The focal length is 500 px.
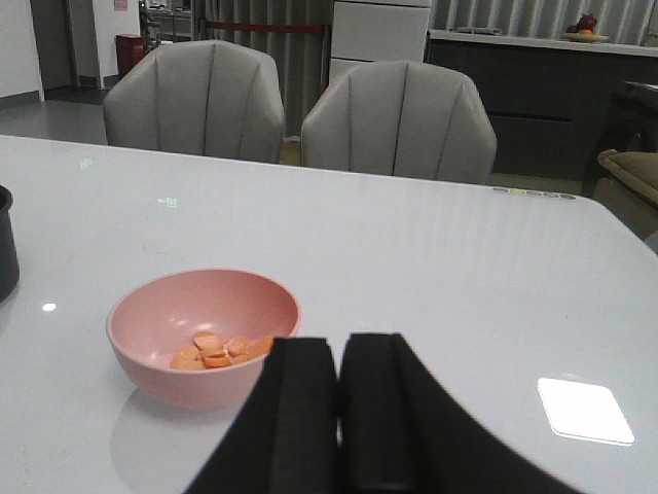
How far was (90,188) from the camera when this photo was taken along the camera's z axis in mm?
755

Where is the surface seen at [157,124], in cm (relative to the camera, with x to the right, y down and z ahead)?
(-45.9, -30.3, 138.7)

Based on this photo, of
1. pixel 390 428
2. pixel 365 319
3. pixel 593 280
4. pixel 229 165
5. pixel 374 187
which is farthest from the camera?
pixel 229 165

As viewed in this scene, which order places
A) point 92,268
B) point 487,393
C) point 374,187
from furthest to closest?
point 374,187 → point 92,268 → point 487,393

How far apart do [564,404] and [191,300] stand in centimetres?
30.7

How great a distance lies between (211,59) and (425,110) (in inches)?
23.53

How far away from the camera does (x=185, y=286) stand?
1.383 ft

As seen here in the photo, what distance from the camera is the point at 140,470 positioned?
12.26 inches

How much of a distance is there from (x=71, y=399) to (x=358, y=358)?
33.0cm

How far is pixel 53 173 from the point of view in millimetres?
807

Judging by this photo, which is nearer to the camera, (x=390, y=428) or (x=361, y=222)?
(x=390, y=428)

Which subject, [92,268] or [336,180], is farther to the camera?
[336,180]

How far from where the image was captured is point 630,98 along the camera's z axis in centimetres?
185.8

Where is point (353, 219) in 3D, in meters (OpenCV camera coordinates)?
(0.038, -0.022, 0.715)

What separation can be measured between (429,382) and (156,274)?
48.3 cm

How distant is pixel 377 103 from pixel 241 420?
129.0cm

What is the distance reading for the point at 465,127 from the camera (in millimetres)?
1226

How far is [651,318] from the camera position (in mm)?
524

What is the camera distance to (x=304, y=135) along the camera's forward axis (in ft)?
4.079

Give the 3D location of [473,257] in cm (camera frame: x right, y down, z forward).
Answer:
(18.1, 2.8, 62.5)

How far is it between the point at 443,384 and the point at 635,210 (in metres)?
1.249

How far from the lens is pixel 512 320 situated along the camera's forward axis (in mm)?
499

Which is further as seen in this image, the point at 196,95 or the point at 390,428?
the point at 196,95
